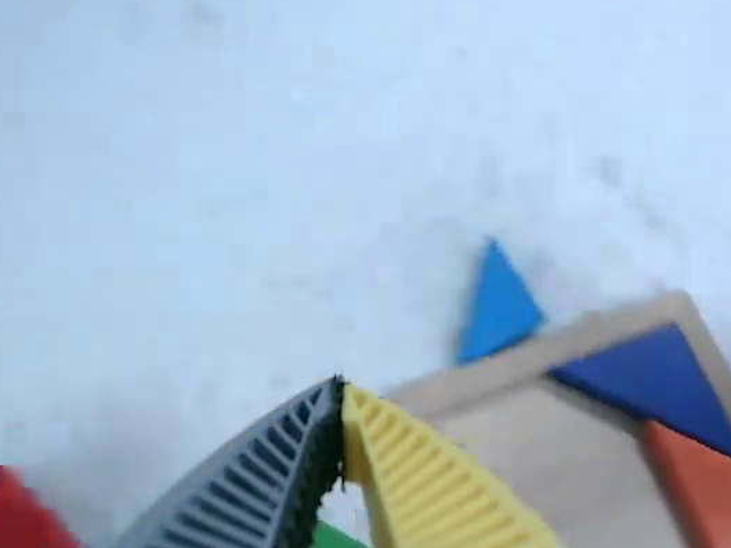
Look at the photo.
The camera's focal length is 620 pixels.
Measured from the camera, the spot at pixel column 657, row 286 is 8.7 inches away.
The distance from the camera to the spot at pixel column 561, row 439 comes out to 7.9 inches.
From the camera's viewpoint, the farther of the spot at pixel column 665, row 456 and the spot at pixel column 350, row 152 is the spot at pixel column 350, row 152.
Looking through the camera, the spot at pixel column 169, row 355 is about 8.3 inches away.
